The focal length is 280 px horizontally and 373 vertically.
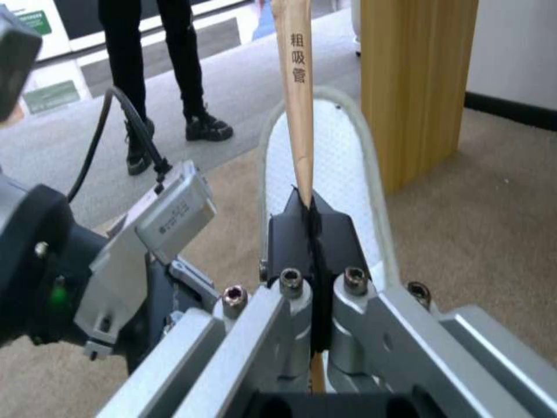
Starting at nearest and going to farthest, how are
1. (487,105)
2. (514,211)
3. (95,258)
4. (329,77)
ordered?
(95,258), (514,211), (487,105), (329,77)

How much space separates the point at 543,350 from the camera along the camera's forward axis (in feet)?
1.52

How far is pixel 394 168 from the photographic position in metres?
0.83

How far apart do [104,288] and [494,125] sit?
1.16 metres

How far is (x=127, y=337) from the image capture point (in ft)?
0.51

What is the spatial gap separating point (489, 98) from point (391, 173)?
526 mm

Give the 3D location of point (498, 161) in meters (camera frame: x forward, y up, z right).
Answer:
(0.802, 0.102, 0.633)

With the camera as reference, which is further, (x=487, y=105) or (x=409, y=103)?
(x=487, y=105)

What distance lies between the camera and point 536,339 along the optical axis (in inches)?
18.74

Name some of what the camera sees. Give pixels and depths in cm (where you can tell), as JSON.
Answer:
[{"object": "white slipper", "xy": [342, 157], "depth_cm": 17.9}, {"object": "wooden stick", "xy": [296, 87]}]

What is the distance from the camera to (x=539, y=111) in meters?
0.90

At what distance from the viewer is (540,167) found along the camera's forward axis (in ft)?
2.47

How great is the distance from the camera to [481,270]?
1.916 feet

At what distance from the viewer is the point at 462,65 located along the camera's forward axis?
2.670 ft

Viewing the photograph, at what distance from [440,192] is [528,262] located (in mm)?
235

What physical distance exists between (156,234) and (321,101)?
122 millimetres

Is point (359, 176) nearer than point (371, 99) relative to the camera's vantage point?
Yes

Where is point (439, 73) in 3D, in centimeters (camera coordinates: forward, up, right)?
(78.2, 28.5, 45.0)
